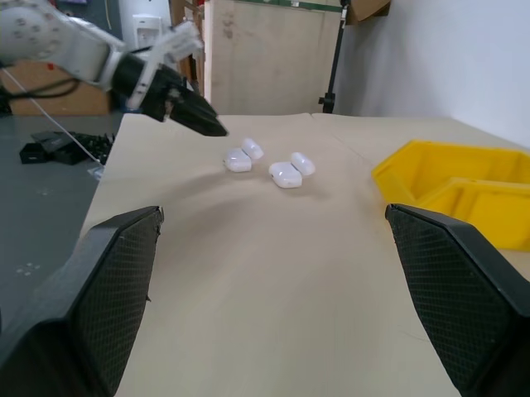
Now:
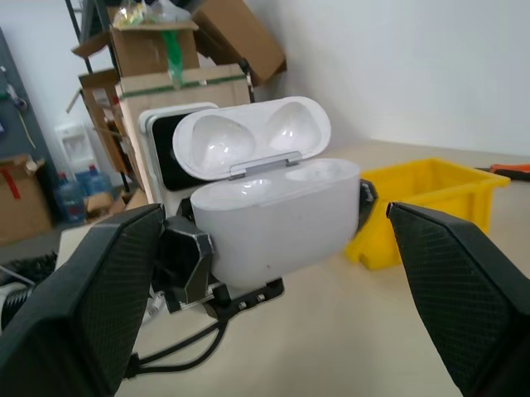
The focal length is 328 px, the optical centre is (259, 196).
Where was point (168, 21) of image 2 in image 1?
out of view
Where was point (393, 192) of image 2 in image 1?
[462, 171]
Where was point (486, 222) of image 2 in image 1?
out of view
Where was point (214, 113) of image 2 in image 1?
moved
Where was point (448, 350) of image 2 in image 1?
on the gripper
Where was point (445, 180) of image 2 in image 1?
[524, 178]
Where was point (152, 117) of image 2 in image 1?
moved
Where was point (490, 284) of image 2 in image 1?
on the gripper
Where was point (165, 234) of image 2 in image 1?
on the gripper
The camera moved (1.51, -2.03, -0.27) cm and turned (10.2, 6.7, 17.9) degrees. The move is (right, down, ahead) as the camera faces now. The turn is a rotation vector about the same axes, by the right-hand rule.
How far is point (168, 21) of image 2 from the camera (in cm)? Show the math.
Match in image 1: out of view, so can't triangulate
Depth by eye ~ 93.3 cm
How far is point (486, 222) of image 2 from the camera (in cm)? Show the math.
Match in image 1: out of view, so can't triangulate
Depth by eye ~ 38.8 cm
